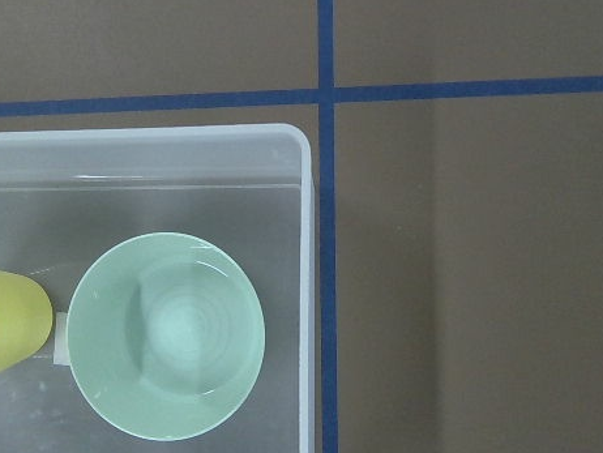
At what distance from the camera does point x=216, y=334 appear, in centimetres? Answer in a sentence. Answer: From where the picture was taken, point x=216, y=334 is about 39.6 cm away.
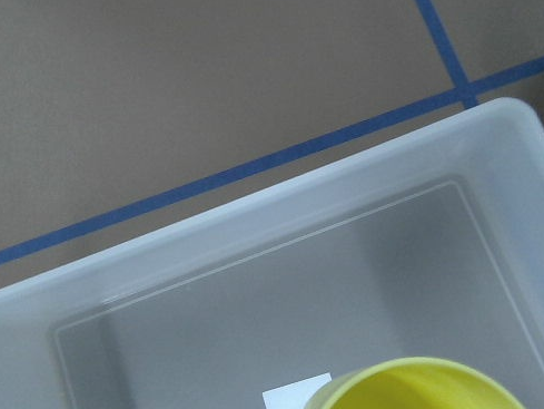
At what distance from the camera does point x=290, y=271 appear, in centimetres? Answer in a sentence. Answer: From where the picture was taken, point x=290, y=271 is about 33.6 cm away.
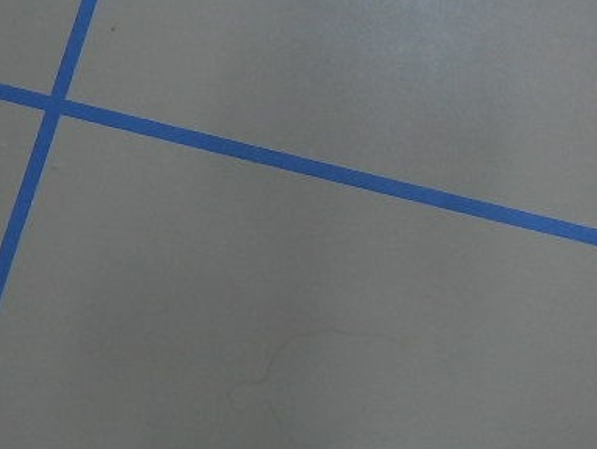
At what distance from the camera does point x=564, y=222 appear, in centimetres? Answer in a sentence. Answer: From where the picture was taken, point x=564, y=222 is about 43.4 cm away.
